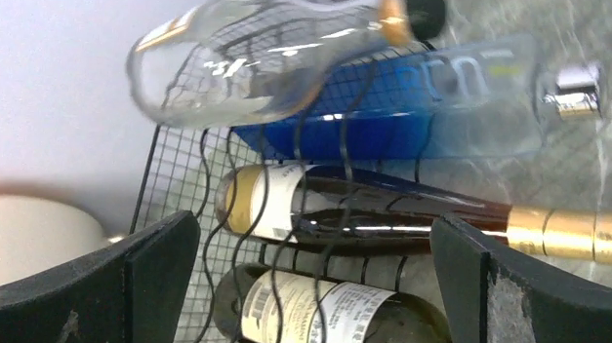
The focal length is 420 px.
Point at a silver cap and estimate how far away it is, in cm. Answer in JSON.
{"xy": [574, 98], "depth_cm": 23.8}
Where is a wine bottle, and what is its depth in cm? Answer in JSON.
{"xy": [396, 206], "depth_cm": 29.7}
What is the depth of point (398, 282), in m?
0.319
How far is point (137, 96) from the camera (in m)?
0.332
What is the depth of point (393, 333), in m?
0.258
